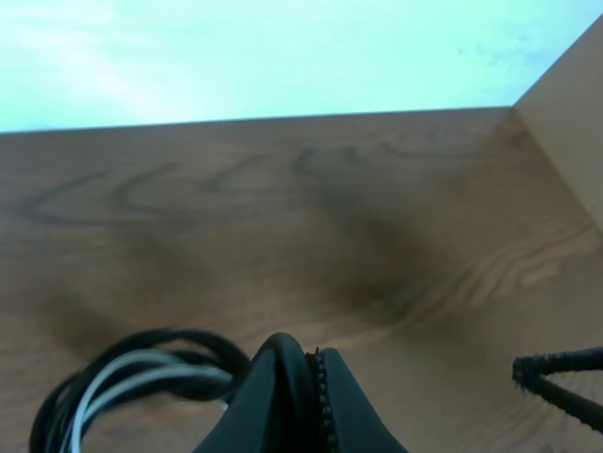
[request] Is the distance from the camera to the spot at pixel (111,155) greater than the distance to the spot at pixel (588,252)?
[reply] nope
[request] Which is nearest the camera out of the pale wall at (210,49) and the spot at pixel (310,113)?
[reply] pale wall at (210,49)
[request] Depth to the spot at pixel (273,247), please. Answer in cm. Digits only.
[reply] 50.3
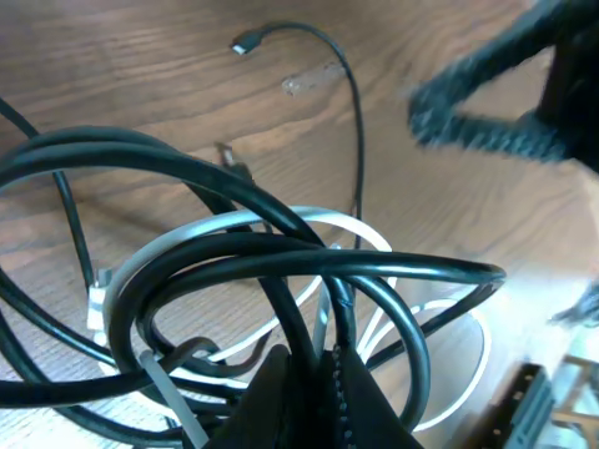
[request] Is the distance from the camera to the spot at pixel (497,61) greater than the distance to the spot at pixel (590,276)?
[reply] nope
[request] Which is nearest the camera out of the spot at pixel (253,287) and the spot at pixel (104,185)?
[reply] spot at pixel (104,185)
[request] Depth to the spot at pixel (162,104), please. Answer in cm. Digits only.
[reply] 28.6
